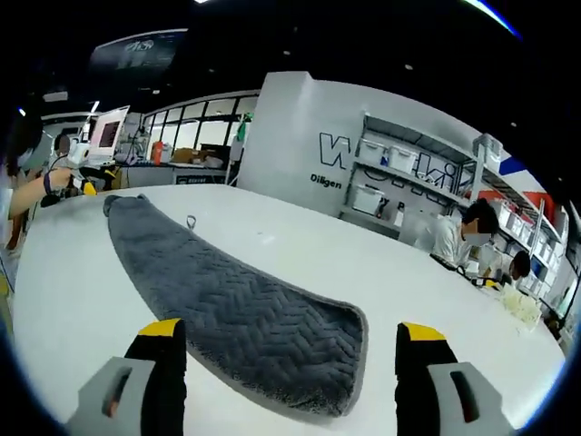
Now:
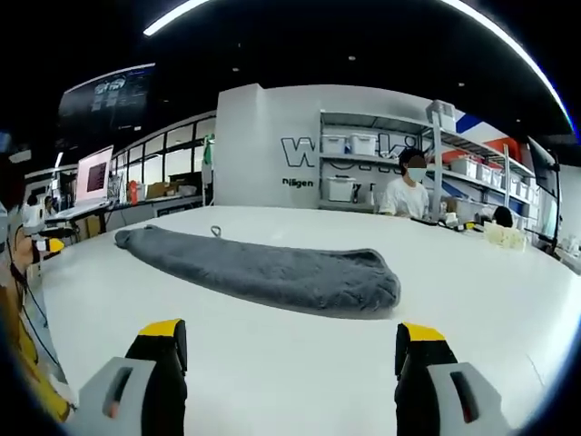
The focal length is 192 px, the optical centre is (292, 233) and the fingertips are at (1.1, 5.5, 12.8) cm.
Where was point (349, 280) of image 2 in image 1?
[299, 352]
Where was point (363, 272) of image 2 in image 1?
[327, 342]
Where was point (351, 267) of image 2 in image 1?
[318, 325]
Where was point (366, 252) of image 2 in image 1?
[347, 310]
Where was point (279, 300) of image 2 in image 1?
[191, 347]
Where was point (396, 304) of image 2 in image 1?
[343, 414]
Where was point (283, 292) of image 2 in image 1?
[201, 340]
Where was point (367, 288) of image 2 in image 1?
[316, 374]
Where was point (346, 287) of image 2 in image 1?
[289, 362]
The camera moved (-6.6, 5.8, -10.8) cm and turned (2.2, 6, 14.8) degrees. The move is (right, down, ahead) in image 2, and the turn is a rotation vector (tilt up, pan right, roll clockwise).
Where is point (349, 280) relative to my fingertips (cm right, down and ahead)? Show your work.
Match in image 1: (299, 352)
Lens distortion: too large to triangulate
Estimated depth ≈ 27.7 cm
Right of the camera ≈ 8.6 cm
Down from the camera ≈ 7.2 cm
From the fingertips = (right, down, depth) − fingertips = (8.6, 7.2, 27.7) − (1.1, 5.5, 12.8) = (7.5, 1.7, 14.9) cm
Between the fingers? no
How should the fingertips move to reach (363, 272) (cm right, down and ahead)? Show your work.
Match in image 1: (327, 342)
Lens distortion: too large to triangulate
Estimated depth ≈ 30.0 cm
Right of the camera ≈ 11.9 cm
Down from the camera ≈ 6.4 cm
From the fingertips = (right, down, depth) − fingertips = (11.9, 6.4, 30.0) − (1.1, 5.5, 12.8) = (10.8, 0.9, 17.2) cm
Between the fingers? no
